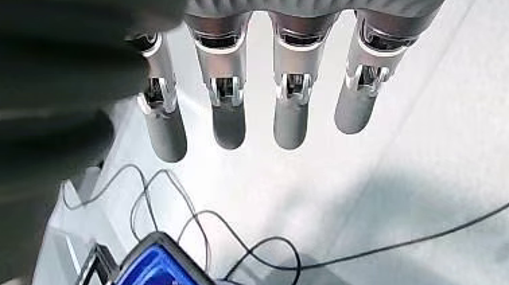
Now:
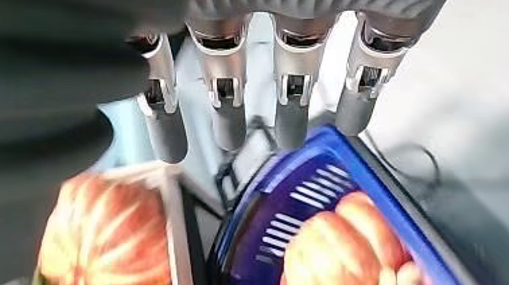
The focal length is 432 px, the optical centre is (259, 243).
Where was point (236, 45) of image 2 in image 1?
on the gripper
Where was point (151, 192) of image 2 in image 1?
out of view
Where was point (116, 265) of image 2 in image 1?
out of view
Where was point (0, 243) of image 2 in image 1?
on the gripper
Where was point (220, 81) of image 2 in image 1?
on the gripper
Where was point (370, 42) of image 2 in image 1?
on the gripper
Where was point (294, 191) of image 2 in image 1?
out of view
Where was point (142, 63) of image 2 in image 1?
on the gripper
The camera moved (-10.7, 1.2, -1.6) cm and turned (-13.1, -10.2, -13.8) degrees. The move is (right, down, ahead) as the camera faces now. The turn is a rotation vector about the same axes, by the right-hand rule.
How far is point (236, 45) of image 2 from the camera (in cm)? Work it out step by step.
Same point in image 1: it moves with the camera, so can't triangulate
Depth ≈ 13.3 cm
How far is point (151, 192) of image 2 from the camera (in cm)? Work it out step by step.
Same point in image 1: out of view, so can't triangulate
Depth ≈ 66.2 cm
